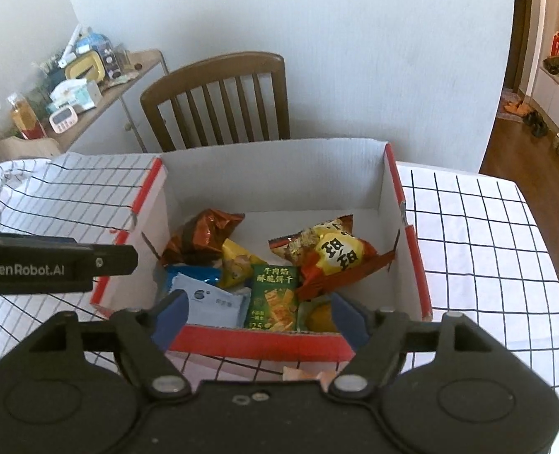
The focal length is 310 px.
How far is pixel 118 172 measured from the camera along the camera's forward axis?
53.6 cm

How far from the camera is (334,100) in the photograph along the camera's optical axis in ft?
3.442

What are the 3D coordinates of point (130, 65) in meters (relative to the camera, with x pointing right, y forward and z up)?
(-0.545, 0.935, 0.604)

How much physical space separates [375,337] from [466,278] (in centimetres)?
30.9

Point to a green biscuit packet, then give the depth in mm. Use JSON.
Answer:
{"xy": [274, 298], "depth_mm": 298}

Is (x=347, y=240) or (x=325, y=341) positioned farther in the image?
(x=347, y=240)

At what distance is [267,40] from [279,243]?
0.868 meters

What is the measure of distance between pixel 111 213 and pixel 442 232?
505 millimetres

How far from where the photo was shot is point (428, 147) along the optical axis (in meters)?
1.112

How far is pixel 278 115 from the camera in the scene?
3.208 ft

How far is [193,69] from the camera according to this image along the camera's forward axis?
808 millimetres

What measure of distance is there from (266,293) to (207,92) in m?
0.798

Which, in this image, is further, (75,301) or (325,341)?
(75,301)

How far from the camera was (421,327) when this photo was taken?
0.083 meters

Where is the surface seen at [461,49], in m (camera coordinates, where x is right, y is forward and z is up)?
(0.624, 0.775, 0.591)

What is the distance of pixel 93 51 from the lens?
2.627ft

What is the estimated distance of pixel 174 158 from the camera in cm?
35.9

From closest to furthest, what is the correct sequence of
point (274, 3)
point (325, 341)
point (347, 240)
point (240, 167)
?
1. point (325, 341)
2. point (347, 240)
3. point (240, 167)
4. point (274, 3)
